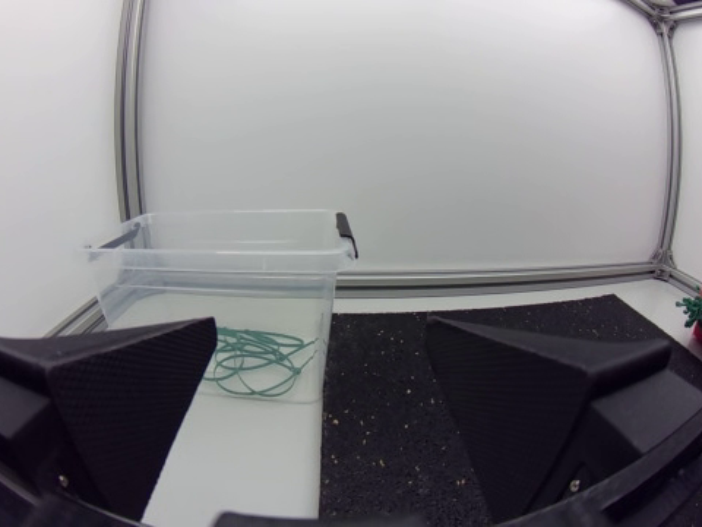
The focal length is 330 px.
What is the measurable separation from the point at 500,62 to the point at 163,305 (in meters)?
0.675

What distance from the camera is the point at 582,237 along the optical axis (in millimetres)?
642

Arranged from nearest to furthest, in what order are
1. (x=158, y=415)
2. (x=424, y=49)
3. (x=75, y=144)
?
(x=158, y=415) → (x=75, y=144) → (x=424, y=49)

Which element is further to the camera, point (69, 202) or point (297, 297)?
point (69, 202)

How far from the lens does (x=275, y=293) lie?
274 millimetres

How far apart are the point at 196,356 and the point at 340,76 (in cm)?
54.3

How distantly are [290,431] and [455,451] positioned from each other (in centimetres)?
15.6

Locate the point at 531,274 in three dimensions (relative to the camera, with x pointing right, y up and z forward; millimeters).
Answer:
(373, -28, 613)

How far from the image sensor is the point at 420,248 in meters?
0.621

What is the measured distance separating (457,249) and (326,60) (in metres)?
0.425

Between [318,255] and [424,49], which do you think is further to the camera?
[424,49]

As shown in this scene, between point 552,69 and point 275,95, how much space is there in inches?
22.36

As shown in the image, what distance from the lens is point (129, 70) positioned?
1.371 feet

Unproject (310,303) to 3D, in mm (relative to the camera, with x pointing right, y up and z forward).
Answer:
(-34, -34, 280)

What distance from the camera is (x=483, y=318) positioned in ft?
1.599

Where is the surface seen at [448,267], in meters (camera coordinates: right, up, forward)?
(0.192, -0.009, 0.634)

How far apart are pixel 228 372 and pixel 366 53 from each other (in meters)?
0.537

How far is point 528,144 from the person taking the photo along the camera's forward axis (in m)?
0.564

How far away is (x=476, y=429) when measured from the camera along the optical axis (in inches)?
3.02

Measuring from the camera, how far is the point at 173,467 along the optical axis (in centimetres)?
22.1

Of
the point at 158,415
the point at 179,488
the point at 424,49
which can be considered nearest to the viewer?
the point at 158,415

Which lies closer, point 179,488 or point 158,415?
point 158,415

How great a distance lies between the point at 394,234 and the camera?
608 millimetres
